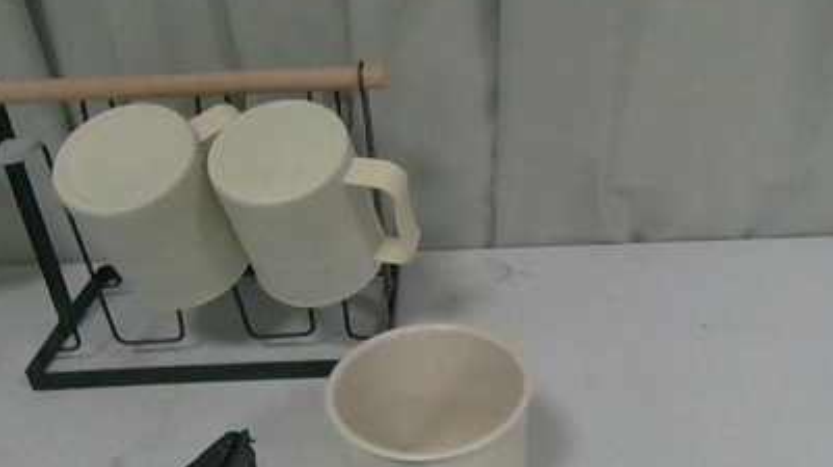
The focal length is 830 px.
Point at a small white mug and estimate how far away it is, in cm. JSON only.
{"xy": [289, 177], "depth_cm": 41.8}
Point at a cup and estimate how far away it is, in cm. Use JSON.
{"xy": [428, 397], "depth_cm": 44.0}
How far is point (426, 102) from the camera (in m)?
0.557
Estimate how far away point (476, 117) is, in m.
0.567
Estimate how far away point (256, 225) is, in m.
0.426
